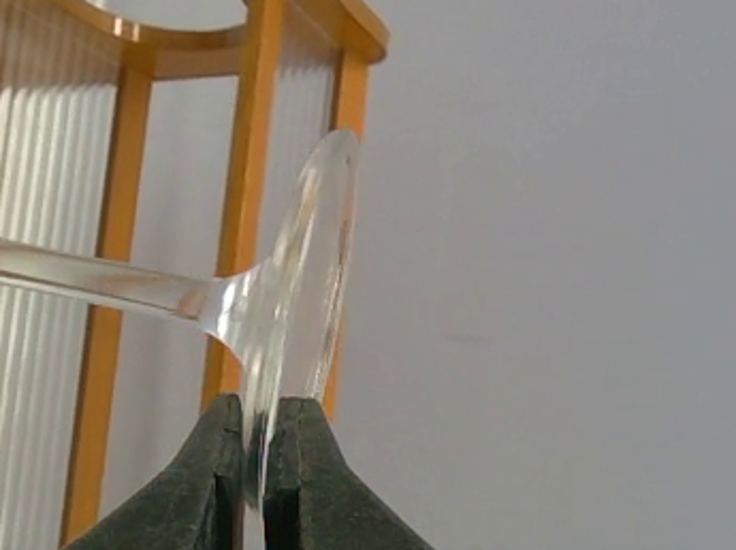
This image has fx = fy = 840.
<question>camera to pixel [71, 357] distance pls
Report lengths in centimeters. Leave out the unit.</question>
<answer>45.8</answer>
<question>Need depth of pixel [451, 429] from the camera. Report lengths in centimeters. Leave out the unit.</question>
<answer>50.3</answer>
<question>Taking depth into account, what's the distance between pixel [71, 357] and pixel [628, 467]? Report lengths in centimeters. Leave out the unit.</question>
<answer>31.3</answer>
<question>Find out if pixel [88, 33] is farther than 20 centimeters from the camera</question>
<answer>yes</answer>
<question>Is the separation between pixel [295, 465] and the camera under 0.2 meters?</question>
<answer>yes</answer>
